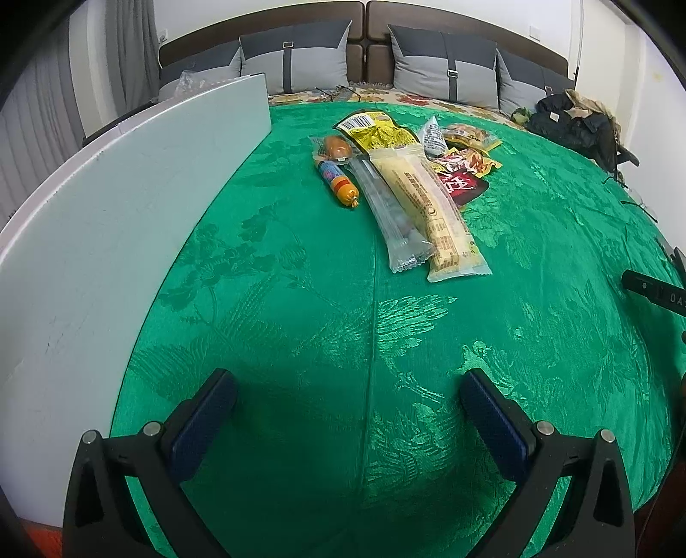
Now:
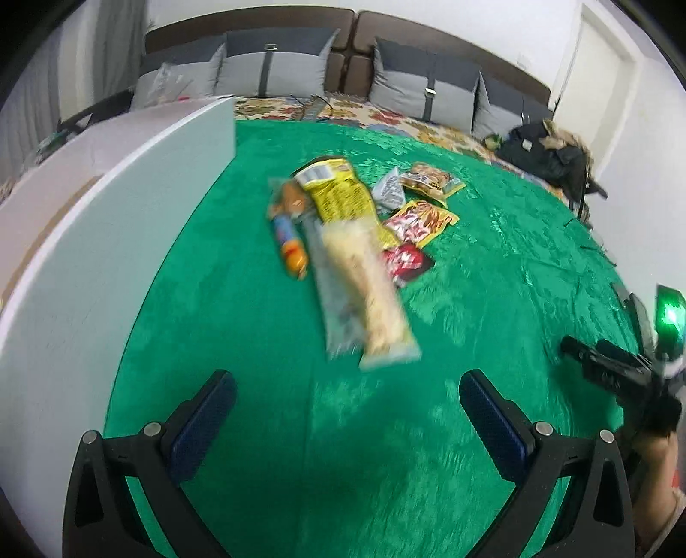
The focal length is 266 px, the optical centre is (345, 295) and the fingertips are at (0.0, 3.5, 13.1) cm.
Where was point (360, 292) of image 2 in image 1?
[420, 205]
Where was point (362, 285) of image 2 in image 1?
[420, 197]
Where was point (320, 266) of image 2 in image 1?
[372, 194]
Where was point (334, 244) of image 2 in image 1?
[386, 165]
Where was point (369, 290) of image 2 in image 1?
[428, 202]
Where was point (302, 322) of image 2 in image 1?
[360, 244]
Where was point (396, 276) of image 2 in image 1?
[453, 197]
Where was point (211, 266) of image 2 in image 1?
[256, 207]
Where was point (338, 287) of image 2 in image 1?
[395, 205]
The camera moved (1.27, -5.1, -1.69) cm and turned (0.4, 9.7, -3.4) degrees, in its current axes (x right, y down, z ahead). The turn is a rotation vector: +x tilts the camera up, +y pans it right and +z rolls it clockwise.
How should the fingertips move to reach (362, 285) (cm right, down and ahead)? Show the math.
Same point in image 1: (420, 197)
Lens distortion: too large to triangulate
Depth ≈ 17.7 cm
Right of the camera = (x - centre x) * depth / focal length = (362 - 345) * 17.7 / 266 = 1.1 cm
Down from the camera = (y - centre y) * depth / focal length = (285 - 295) * 17.7 / 266 = -0.7 cm
From the fingertips = (right, down, depth) - fingertips = (1.1, -0.7, 17.7) - (0.0, 3.5, 13.1) = (1.1, -4.2, 4.6) cm
Would closing now pinch that exact spot? no
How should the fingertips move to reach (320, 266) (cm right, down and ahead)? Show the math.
Same point in image 1: (372, 194)
Lens distortion: too large to triangulate
Depth ≈ 19.9 cm
Right of the camera = (x - centre x) * depth / focal length = (320 - 345) * 19.9 / 266 = -1.9 cm
Down from the camera = (y - centre y) * depth / focal length = (266 - 295) * 19.9 / 266 = -2.2 cm
From the fingertips = (right, down, depth) - fingertips = (-1.9, -2.2, 19.9) - (0.0, 3.5, 13.1) = (-1.9, -5.7, 6.8) cm
Would closing now pinch that exact spot? no
